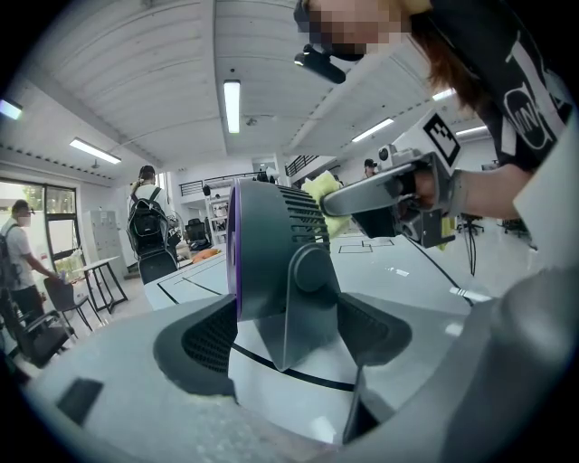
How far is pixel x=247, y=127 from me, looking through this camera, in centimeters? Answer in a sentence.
The camera sees pixel x=247, y=127 at a depth of 255 centimeters.
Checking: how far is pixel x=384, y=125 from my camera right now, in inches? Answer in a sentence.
Pixel x=384, y=125 sits 88 inches from the camera.
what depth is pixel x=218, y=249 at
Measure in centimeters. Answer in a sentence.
Looking through the camera, pixel x=218, y=249 is about 273 centimeters away.
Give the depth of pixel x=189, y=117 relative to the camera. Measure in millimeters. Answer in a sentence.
Seen from the camera, pixel x=189, y=117 lies at a depth of 1670 millimeters.
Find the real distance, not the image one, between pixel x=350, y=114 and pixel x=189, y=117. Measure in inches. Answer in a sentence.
Measured in 3D, the distance from pixel x=350, y=114 to pixel x=189, y=117 is 130 inches.
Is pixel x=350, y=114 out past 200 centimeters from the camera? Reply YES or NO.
YES
